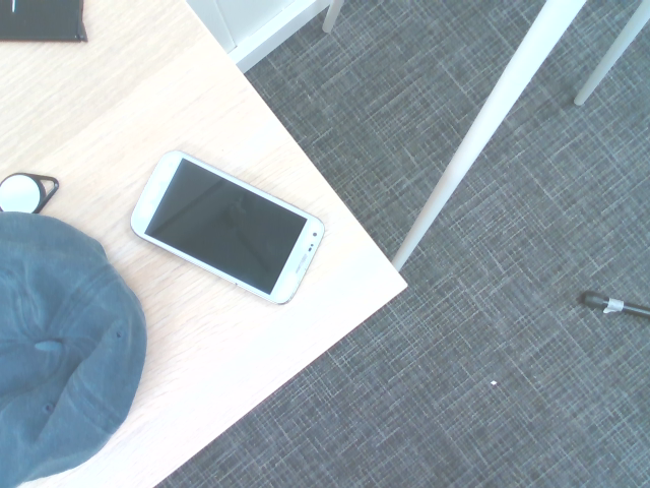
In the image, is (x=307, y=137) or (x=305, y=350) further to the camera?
(x=307, y=137)

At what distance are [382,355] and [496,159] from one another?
448 millimetres

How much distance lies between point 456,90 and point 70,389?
1.050 meters

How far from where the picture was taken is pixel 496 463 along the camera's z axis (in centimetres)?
119.0

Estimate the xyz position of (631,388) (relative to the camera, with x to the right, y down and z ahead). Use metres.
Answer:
(0.587, 0.290, 1.197)

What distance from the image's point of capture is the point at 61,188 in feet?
1.466

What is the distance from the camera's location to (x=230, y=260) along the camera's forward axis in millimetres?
435

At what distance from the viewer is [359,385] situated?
1.199 meters

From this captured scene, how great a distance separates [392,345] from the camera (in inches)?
47.40

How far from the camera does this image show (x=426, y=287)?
3.972ft

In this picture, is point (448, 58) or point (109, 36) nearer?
point (109, 36)

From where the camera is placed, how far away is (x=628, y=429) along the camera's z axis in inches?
46.93

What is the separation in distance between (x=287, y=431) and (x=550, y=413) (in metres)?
0.507

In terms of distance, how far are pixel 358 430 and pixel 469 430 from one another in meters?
0.215

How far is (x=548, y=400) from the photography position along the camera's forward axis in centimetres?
119.6

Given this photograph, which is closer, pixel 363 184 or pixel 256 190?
pixel 256 190

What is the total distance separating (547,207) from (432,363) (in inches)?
15.01

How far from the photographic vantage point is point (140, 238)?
0.445 metres

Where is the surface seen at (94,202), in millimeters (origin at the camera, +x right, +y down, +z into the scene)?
(-166, -25, 446)

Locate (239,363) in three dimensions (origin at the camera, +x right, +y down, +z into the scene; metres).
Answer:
(-0.062, 0.089, 0.438)

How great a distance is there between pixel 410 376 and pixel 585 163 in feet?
1.781
